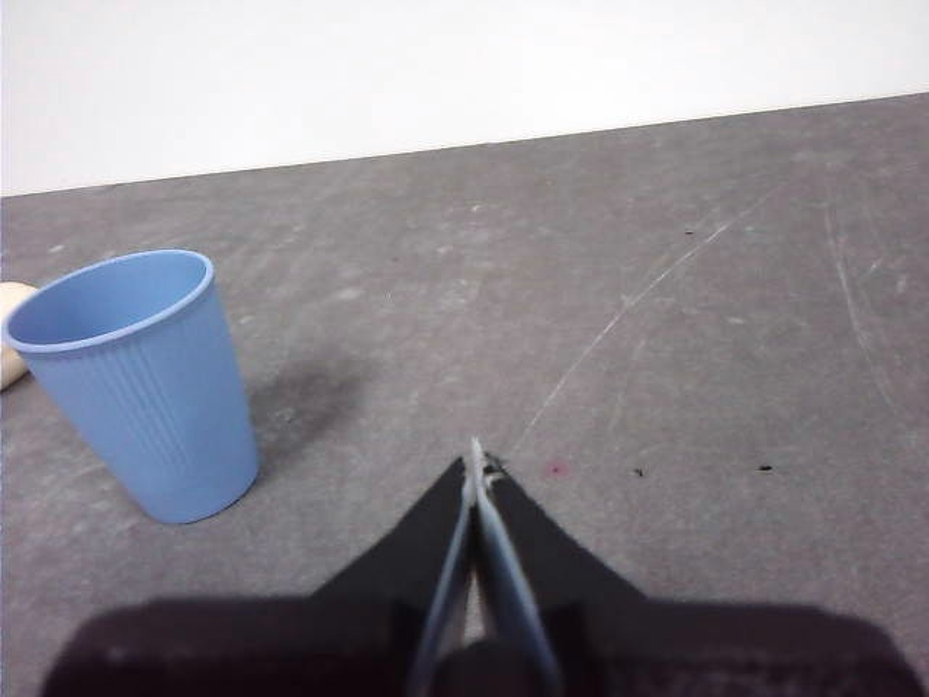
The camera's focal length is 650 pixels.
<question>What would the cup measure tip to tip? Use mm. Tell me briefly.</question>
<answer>Maybe 121 millimetres.</answer>
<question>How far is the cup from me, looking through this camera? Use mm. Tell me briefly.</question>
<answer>I'd say 241 millimetres.</answer>
